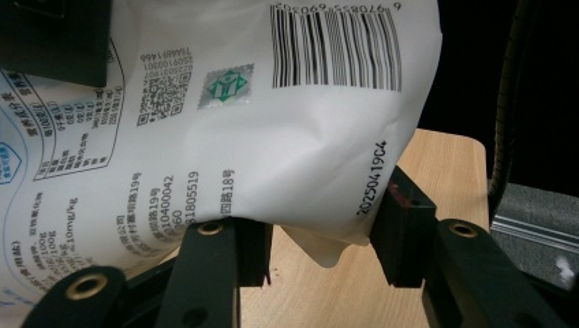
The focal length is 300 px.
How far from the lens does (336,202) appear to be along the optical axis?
70mm

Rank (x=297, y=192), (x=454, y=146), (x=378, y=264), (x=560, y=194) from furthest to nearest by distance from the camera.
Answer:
(x=560, y=194)
(x=454, y=146)
(x=378, y=264)
(x=297, y=192)

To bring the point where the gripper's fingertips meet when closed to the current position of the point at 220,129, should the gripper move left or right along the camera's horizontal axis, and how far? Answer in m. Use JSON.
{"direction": "left", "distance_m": 0.025}

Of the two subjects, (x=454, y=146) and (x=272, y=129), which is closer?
(x=272, y=129)

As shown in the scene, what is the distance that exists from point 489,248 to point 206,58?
3.02 inches

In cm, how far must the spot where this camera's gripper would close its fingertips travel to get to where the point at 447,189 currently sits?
22.6

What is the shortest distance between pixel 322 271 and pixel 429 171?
0.171 meters

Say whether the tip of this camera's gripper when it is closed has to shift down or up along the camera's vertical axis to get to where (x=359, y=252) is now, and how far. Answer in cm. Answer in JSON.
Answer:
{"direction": "down", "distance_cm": 6.1}

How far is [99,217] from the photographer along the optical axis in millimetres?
68

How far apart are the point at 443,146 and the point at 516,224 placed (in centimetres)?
92.9

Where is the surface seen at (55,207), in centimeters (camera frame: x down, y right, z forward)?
(1.0, -5.5, 6.9)

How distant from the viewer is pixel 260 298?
0.202 m

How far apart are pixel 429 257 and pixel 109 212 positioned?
0.077 metres

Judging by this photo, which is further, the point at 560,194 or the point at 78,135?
the point at 560,194

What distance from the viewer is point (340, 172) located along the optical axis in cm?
6.6

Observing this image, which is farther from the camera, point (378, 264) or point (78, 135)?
point (378, 264)

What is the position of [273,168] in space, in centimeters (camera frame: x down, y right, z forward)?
(0.1, -0.3, 6.2)

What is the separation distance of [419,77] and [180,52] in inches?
2.27

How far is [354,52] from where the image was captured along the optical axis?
67 millimetres

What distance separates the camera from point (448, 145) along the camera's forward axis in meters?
0.352

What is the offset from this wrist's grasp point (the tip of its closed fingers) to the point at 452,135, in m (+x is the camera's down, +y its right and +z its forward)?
(-0.043, 0.194, 0.256)

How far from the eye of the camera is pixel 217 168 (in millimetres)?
64

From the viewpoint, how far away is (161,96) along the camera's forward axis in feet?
0.240

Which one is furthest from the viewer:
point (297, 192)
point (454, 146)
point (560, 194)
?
point (560, 194)

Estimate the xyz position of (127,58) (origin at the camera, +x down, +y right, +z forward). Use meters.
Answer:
(-0.026, -0.040, 0.073)

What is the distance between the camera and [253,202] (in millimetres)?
63

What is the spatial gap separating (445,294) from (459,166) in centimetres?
29.4
